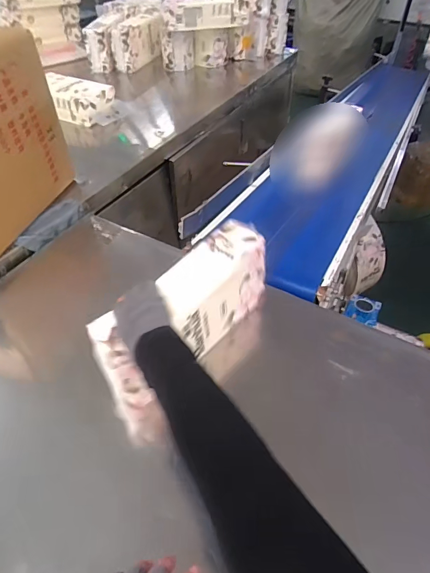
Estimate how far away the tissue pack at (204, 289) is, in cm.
69.1
